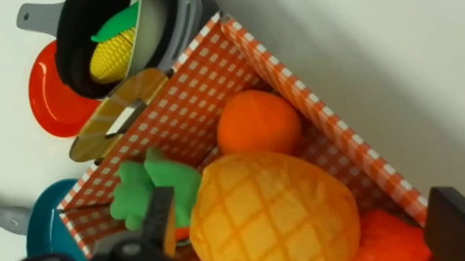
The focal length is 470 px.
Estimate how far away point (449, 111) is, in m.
0.312
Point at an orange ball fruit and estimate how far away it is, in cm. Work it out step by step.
Pixel: (259, 122)
Opposite edges: (218, 121), (302, 121)
Size in pixels = 302 - 218 = 84 px
Real size ≈ 5.7 cm
Depth = focal length × real size / size in pixels = 470 × 5.7 / 84 = 31.9 cm
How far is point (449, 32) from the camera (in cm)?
31.3
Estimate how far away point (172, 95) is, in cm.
30.4
